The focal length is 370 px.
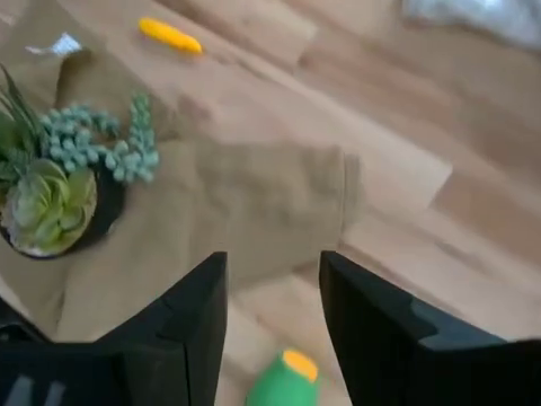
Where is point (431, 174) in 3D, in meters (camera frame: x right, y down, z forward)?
(0.120, -0.022, 0.283)

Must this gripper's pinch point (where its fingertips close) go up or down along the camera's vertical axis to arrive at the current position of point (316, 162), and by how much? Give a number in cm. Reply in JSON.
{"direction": "up", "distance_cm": 5.0}

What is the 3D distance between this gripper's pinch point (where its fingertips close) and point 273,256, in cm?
18.5

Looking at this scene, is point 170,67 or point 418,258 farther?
point 170,67

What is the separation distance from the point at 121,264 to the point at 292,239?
0.149 m

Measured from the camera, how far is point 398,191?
286 millimetres

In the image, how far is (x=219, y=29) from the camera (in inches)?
12.02

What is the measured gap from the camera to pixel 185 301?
71 mm

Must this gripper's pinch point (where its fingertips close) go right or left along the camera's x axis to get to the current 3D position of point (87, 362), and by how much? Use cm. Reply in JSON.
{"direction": "left", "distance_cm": 2.0}

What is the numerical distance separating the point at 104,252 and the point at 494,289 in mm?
310

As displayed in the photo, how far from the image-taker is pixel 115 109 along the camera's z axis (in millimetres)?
316

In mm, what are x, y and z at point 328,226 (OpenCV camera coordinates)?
(44, 18, 289)

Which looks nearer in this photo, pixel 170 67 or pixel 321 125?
pixel 321 125

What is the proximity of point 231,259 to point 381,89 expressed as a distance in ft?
0.579

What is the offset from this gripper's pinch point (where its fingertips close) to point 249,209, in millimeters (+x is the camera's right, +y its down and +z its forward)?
(-20, -14, 186)

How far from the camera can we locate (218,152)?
0.980ft

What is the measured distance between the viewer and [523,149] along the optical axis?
27.6 cm

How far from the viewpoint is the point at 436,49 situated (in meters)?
0.283

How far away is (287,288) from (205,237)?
7.8cm

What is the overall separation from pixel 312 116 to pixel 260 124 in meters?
0.042

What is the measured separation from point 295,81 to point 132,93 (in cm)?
14.4

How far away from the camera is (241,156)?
297 millimetres

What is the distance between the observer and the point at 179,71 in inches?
12.22

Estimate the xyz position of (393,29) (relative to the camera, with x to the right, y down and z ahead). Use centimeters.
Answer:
(9.4, -13.3, 28.7)

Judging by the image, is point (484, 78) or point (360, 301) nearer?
point (360, 301)
